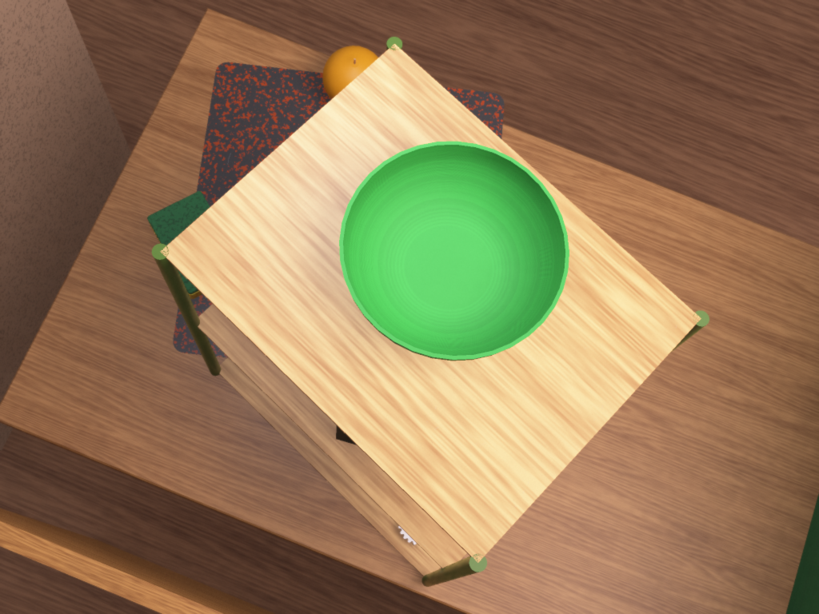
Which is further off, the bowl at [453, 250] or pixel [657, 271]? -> Pixel [657, 271].
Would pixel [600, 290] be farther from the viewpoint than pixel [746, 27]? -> No.
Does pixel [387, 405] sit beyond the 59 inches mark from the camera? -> No.
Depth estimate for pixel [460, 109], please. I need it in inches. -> 34.8 inches.
